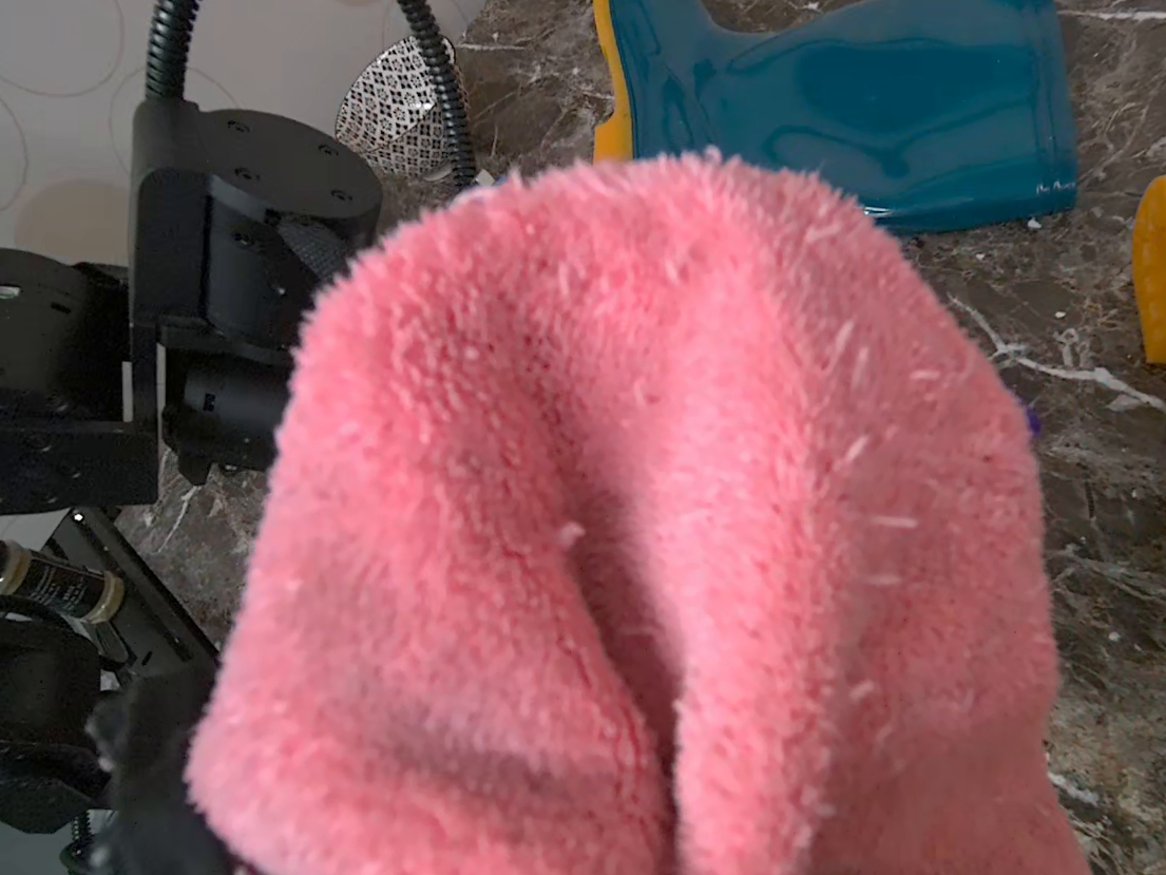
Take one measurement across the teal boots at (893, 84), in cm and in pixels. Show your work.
Actual size ≈ 27.4 cm
Opposite edges: (608, 64), (1069, 97)
Apparent size = √((1069 - 608)² + (97 - 64)²) = 462 px
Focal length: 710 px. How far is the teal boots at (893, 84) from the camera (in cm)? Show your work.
Distance from the camera = focal length × actual size / apparent size = 710 × 27.4 / 462 = 42.1 cm
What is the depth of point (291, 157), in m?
0.233
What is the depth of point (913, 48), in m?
0.412
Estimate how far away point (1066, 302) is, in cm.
36.6
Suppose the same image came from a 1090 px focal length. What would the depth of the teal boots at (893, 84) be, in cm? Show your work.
Distance from the camera = focal length × actual size / apparent size = 1090 × 27.4 / 462 = 64.6 cm
